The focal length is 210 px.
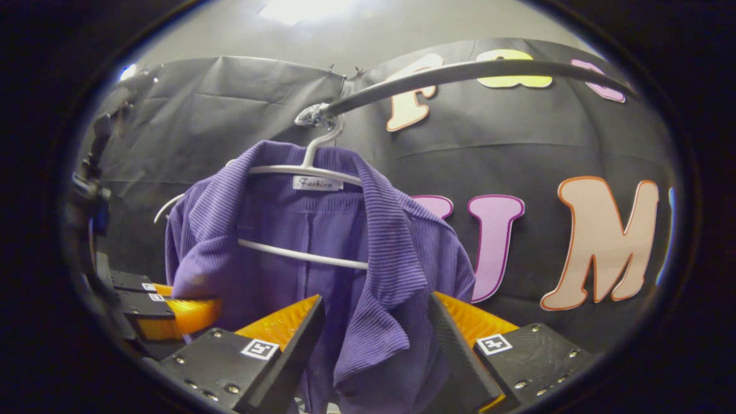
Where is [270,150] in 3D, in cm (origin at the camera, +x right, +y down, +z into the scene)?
(-10.4, -6.8, 18.7)

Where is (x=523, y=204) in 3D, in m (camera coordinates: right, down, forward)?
(0.304, -0.010, 0.309)

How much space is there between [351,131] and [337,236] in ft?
2.284

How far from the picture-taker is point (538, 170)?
290 millimetres

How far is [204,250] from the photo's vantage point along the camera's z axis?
0.128m

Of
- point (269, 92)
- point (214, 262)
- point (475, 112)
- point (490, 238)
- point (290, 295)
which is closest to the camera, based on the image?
point (214, 262)

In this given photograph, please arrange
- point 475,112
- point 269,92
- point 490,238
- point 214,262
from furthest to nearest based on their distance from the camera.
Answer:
point 269,92, point 475,112, point 490,238, point 214,262

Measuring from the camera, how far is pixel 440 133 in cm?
48.7

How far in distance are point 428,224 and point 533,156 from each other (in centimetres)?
35.1

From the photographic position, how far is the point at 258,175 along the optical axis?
18.2 centimetres

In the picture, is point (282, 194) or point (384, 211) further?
point (282, 194)

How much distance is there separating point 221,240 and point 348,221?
122mm

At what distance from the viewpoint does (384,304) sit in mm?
132

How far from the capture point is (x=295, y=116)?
698 millimetres

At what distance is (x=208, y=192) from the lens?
0.157m

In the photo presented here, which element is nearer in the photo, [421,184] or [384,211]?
[384,211]

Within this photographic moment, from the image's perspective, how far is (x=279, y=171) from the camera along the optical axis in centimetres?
18.3

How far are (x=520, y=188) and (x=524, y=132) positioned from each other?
15.3cm

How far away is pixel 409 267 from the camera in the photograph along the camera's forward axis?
0.456 feet

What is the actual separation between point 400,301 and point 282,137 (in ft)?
2.393

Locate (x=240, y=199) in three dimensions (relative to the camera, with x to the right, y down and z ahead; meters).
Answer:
(-0.125, -0.010, 0.168)

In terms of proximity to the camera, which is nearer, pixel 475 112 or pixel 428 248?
pixel 428 248

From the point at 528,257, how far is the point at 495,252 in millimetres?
76
